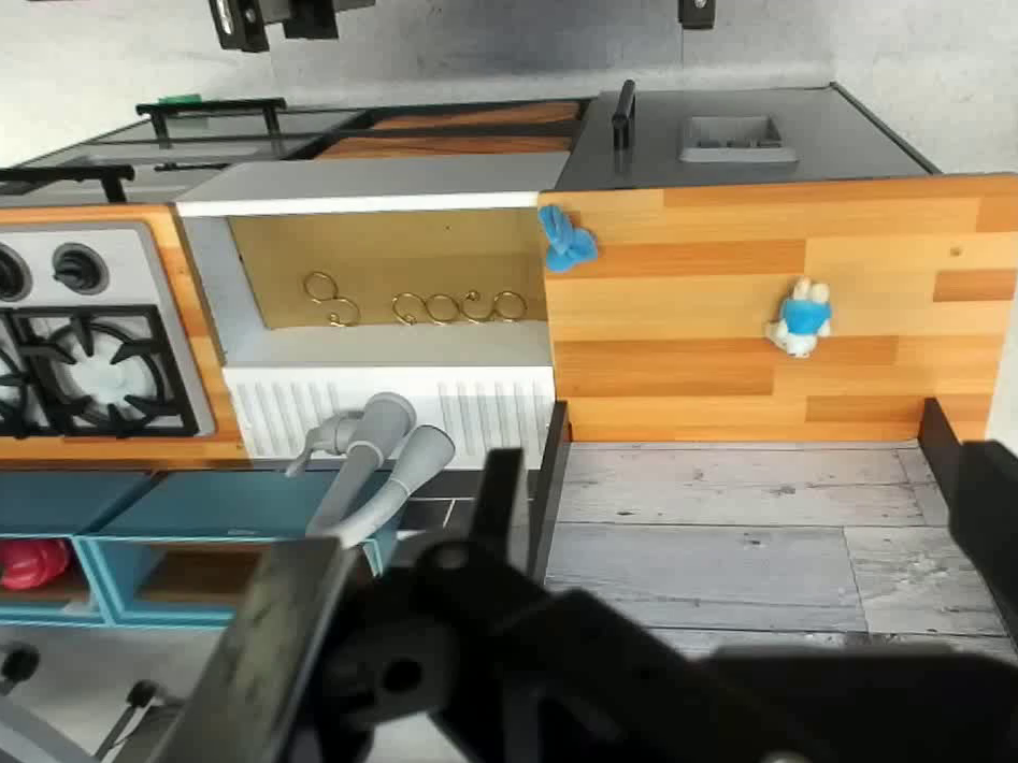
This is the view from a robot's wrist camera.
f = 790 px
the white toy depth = 68.1 cm
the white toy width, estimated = 5.2 cm
